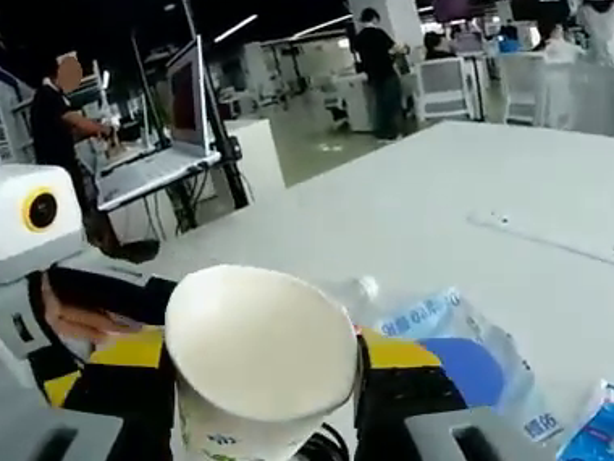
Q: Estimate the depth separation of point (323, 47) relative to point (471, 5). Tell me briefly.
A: About 2.10 metres.
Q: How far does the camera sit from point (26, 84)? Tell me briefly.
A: Point (26, 84) sits about 3.36 metres away.
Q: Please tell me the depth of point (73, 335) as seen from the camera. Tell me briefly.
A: Depth: 0.20 metres.
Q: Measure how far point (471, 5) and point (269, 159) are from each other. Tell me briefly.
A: It comes to 2.69 metres.
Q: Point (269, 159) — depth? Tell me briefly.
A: The camera is 2.20 metres from point (269, 159).
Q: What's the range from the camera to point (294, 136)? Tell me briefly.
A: Approximately 4.65 metres.
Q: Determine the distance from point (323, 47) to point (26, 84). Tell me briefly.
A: Just about 4.66 metres.
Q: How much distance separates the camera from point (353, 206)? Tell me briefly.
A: The depth is 0.66 metres.
